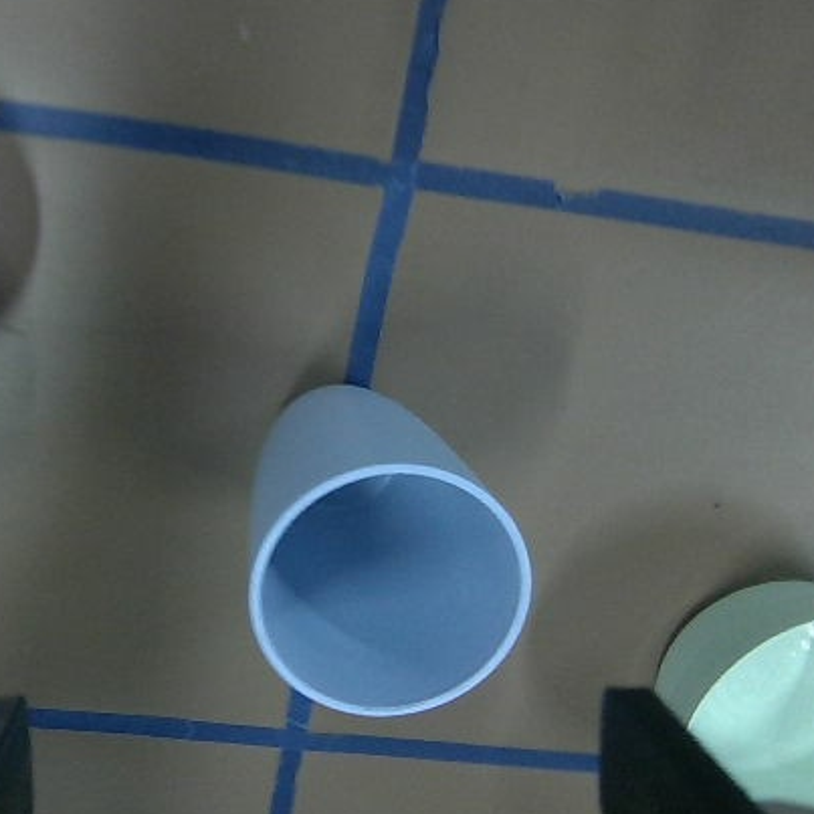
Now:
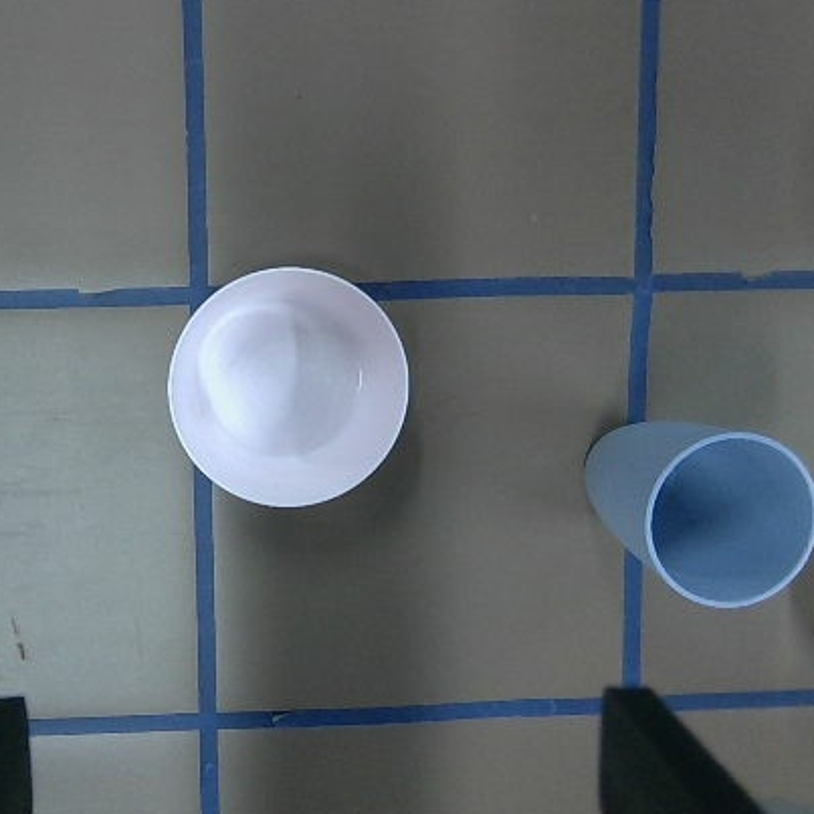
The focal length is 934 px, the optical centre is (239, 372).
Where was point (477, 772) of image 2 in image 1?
[80, 790]
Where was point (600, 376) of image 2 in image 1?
[317, 307]
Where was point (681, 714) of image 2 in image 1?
[357, 752]
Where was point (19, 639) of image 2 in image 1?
out of view
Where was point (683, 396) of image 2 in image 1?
[433, 354]
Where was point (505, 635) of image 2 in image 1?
[136, 634]
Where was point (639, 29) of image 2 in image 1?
out of view
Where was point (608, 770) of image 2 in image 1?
on the gripper
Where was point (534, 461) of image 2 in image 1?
[203, 413]
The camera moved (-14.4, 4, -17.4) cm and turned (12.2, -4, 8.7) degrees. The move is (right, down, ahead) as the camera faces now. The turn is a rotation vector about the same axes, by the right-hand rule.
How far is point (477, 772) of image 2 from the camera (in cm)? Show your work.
In image 1: (80, 790)
Lens distortion: small
Without the rotation = (80, 790) rotated by (-12.2, 4, -8.7) degrees = (219, 1071)
Shift in y = 1071 - 772 = 299 px
Pixels from centre = 1071 - 372 = 699 px
Depth = (focal length * move down - pixels from centre * move ahead) / shift = (934 * 4 - 699 * (-17.4)) / 299 = (3736 - (-12162.6)) / 299 = 15898.6 / 299 = 53.2 cm
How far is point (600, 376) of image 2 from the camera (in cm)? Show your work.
In image 1: (317, 307)
Lens distortion: small
Without the rotation = (317, 307) rotated by (-12.2, 4, -8.7) degrees = (388, 490)
Shift in x = 388 - 600 = -212 px
Pixels from centre = 388 - 239 = 149 px
Depth = (focal length * move right - pixels from centre * move ahead) / shift = (934 * (-14.4) - 149 * (-17.4)) / (-212) = (-13449.6 - (-2592.6)) / (-212) = -10857 / (-212) = 51.2 cm
